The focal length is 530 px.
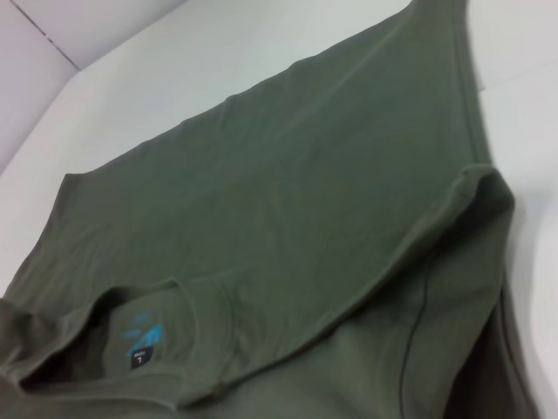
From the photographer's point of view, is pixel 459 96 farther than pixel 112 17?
No

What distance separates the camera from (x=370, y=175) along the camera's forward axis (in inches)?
13.78

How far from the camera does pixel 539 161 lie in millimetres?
283

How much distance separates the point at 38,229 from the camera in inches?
26.32

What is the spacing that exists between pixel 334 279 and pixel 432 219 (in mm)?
66

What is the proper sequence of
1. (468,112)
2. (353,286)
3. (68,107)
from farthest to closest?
(68,107) > (468,112) > (353,286)

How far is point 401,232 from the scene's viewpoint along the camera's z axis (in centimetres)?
29.4

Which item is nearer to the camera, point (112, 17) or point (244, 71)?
point (244, 71)

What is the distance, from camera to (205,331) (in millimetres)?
339

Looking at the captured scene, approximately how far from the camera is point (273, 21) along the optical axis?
65.8 centimetres

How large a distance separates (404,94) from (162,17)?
0.757m

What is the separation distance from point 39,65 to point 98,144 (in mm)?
475

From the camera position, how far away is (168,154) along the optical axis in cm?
57.8

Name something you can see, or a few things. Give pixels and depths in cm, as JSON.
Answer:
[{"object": "tag", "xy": [145, 340], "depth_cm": 37.4}, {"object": "shirt", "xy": [304, 175], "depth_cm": 39.7}]

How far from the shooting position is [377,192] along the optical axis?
13.15 inches

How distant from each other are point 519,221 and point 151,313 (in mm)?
259

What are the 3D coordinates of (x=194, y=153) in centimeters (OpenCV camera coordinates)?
(-9.1, -6.0, 54.0)

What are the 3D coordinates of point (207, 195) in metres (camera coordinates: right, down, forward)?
(-0.068, -0.015, 0.466)
